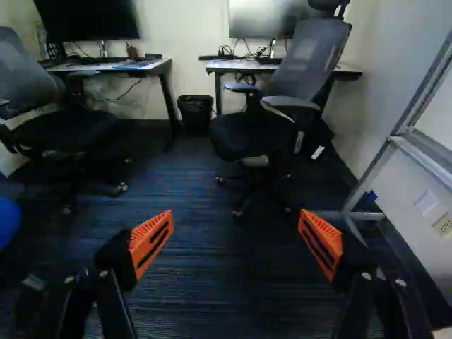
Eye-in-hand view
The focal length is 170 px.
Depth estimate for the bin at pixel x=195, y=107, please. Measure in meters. 1.842
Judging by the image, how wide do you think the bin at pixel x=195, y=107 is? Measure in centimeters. 33.4
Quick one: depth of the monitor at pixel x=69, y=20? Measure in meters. 1.371
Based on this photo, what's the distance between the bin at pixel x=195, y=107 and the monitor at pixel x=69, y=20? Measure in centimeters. 125.5
